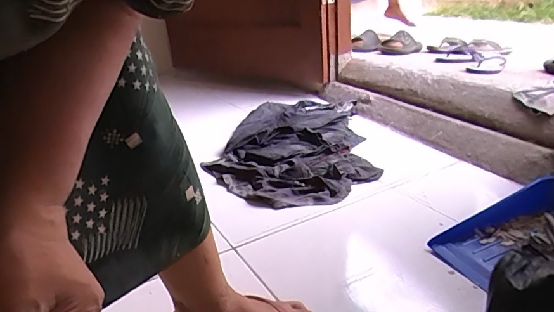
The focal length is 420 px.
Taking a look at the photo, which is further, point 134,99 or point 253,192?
point 253,192

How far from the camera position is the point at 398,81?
1.295 m

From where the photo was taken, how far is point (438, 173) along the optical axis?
1.124m

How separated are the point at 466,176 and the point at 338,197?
36.3 centimetres

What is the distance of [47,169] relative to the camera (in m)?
0.279

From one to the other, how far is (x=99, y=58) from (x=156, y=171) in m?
0.152

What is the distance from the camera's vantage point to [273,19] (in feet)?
4.925

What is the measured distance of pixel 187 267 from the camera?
530mm

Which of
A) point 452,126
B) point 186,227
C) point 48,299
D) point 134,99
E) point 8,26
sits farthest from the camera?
point 452,126

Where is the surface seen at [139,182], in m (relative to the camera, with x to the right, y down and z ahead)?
(-0.139, 0.027, 0.423)

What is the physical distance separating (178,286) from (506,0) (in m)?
2.541

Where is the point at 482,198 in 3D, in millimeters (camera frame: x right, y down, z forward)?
(502, 105, 1028)

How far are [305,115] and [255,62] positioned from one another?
38.8 centimetres

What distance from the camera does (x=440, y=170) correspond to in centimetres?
109.4

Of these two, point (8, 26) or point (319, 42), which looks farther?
point (319, 42)

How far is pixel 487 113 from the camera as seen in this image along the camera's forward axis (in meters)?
0.978

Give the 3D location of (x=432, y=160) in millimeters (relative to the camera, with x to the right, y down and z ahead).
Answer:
(411, 11, 1109)

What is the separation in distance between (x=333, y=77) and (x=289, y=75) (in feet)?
0.527

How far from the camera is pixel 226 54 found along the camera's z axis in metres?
1.594

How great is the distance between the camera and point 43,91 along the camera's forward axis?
29.1cm

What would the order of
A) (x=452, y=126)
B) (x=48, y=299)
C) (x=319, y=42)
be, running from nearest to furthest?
(x=48, y=299) → (x=452, y=126) → (x=319, y=42)

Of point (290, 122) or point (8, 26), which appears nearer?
point (8, 26)

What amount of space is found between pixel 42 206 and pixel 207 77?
142.2 cm
